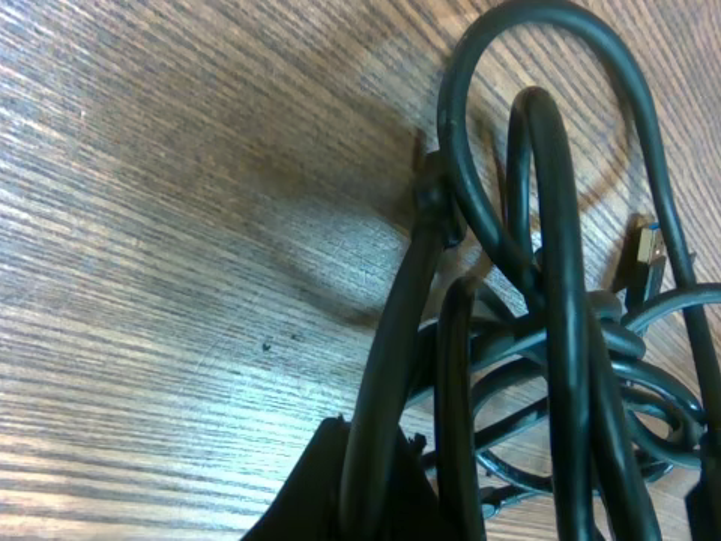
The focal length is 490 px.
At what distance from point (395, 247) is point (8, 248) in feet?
0.271

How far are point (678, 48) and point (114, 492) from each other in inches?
7.68

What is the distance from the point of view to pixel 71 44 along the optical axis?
0.259ft

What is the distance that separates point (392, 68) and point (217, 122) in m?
0.039

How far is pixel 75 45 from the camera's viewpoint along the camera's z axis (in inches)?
3.13

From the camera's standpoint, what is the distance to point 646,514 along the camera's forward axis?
0.234ft

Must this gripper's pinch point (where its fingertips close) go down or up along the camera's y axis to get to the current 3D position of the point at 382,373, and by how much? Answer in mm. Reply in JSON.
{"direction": "up", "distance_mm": 18}

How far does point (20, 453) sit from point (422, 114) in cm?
11.9

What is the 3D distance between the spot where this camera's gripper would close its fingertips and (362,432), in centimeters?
2.7

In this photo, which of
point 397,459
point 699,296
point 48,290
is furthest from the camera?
point 699,296

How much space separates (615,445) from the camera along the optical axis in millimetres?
75

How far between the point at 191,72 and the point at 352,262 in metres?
0.056

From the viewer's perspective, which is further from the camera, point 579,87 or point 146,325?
point 579,87

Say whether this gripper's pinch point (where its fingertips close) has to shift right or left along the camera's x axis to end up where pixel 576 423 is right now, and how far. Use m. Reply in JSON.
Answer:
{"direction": "right", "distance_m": 0.035}

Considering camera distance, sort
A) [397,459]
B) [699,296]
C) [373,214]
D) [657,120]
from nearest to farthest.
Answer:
[397,459]
[373,214]
[657,120]
[699,296]

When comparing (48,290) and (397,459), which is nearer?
(397,459)

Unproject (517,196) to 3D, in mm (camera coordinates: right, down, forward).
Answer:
(39, -18, 120)

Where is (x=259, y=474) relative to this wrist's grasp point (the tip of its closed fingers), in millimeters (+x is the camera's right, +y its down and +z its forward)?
(-29, 26, 48)

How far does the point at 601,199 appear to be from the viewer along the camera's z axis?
0.152 m

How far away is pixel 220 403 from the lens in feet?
0.411

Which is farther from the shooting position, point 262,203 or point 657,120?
point 657,120

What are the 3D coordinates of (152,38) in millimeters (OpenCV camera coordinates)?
(-36, -40, 83)

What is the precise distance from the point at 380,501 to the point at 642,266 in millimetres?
147

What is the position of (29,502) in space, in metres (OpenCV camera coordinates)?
(-0.079, 0.055, 0.115)

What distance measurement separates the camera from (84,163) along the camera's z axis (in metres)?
0.088

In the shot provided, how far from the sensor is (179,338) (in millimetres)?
112

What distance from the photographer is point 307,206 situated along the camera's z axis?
11.0 cm
